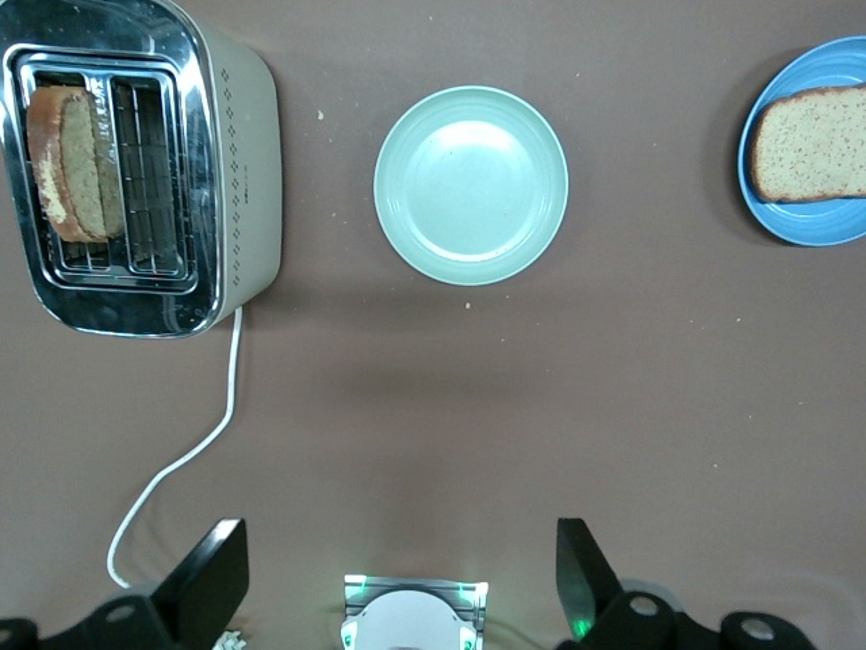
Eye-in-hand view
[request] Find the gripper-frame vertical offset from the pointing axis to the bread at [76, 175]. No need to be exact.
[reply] 151 millimetres up
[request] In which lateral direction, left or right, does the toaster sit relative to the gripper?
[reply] left
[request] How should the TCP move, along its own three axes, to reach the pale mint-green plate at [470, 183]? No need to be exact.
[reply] 44 millimetres to the right, 183 millimetres up, 406 millimetres forward
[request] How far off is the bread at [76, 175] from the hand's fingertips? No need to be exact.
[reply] 344 millimetres
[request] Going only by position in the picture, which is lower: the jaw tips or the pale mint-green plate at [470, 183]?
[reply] the jaw tips
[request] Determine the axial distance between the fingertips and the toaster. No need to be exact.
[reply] 221 millimetres
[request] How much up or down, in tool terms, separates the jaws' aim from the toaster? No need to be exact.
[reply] 208 millimetres up
